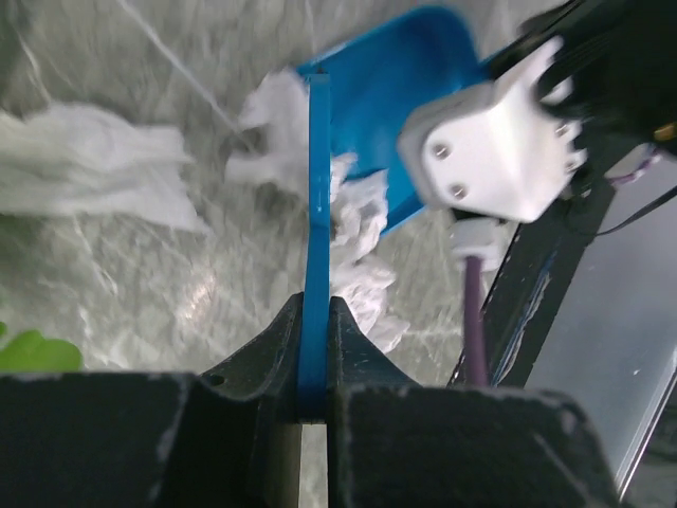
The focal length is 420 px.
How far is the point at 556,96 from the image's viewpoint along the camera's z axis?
0.554ft

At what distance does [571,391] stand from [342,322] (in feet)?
1.72

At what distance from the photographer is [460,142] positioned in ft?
0.52

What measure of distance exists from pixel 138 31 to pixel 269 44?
2.72 inches

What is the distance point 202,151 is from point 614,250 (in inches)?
18.64

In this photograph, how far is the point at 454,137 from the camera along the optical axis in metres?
0.16

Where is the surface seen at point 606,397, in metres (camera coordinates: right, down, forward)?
(0.378, 0.198, 0.575)

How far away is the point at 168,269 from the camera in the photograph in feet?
0.79

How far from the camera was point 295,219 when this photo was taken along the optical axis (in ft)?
0.89

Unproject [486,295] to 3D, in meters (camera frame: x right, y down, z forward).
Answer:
(0.140, 0.037, 0.390)

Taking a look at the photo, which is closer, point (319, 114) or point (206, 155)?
point (319, 114)

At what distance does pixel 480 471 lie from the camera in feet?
0.10

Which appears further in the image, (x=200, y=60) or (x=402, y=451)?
(x=200, y=60)

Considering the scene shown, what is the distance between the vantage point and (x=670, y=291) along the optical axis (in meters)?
0.59

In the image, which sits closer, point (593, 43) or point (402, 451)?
point (402, 451)

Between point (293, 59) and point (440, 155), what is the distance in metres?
0.13

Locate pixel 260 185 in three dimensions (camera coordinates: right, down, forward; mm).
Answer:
(-47, -44, 255)

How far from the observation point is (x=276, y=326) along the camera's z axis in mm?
108

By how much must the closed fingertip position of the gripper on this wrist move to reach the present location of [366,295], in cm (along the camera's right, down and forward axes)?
(2.8, 1.2, 16.2)

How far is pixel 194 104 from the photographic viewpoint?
8.85 inches

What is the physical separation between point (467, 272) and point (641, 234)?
468mm

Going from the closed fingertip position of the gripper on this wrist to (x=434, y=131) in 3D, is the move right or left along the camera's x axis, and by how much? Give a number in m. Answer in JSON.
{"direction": "right", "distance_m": 0.043}

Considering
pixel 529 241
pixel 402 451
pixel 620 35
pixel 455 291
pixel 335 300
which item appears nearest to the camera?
pixel 402 451

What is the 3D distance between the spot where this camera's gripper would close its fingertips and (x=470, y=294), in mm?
60

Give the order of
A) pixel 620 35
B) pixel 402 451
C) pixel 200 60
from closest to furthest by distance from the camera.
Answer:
pixel 402 451 → pixel 620 35 → pixel 200 60

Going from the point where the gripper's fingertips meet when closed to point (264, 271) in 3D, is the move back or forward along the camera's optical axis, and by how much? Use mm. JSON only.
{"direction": "forward", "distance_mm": 122}

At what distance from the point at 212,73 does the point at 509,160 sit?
0.16 m
